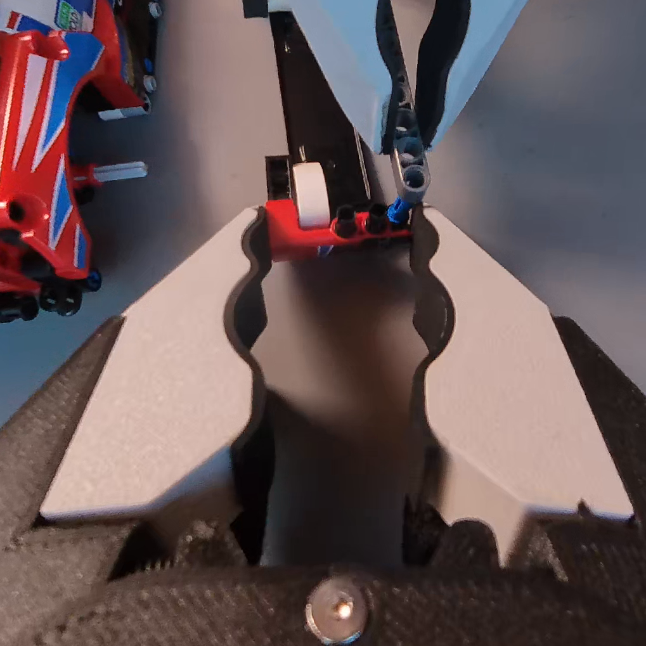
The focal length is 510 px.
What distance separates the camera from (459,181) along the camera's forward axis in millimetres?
152

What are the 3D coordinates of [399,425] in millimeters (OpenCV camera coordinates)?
(21, 26, 143)

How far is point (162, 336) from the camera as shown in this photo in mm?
91

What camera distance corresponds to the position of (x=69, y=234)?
0.130 metres

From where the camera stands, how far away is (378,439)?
0.143m

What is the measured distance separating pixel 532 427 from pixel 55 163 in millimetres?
123

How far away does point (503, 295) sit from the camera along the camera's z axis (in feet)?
0.322

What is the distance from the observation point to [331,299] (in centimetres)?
15.2

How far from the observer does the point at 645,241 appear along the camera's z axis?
139 millimetres

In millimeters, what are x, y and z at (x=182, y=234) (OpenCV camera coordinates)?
(-45, -30, 164)

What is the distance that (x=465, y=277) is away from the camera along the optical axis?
0.336 feet

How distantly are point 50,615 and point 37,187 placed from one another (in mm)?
101

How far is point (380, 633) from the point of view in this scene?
5.3 cm

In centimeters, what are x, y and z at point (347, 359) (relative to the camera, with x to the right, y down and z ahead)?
(0.7, 0.9, 14.8)
